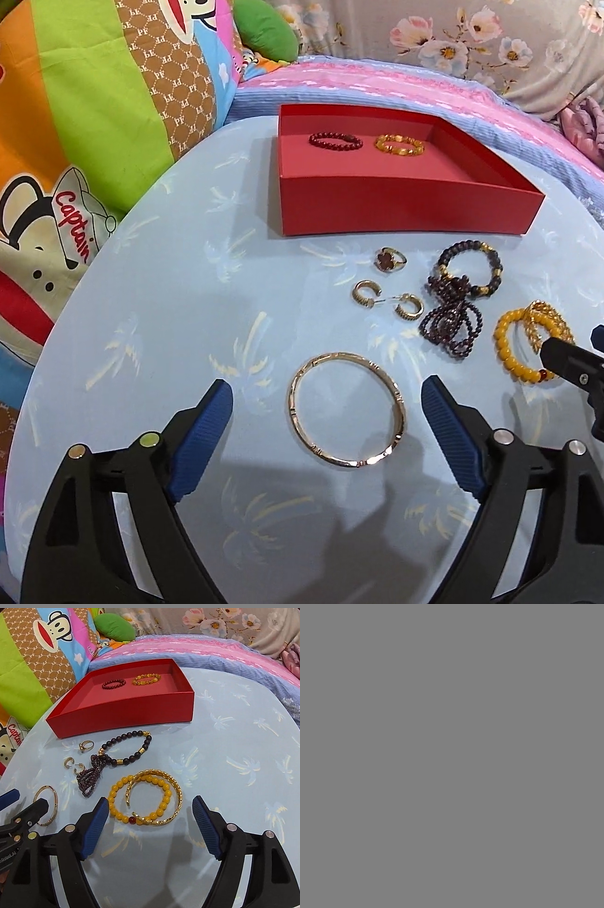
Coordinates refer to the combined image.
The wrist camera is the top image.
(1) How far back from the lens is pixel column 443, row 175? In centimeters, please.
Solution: 28.7 cm
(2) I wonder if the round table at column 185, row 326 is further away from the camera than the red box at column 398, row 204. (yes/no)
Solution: no
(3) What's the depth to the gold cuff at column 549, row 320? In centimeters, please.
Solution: 15.4 cm
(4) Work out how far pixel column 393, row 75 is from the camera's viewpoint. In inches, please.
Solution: 28.0 in
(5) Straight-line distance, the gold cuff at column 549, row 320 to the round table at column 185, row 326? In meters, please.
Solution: 0.255 m
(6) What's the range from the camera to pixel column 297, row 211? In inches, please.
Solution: 7.5 in
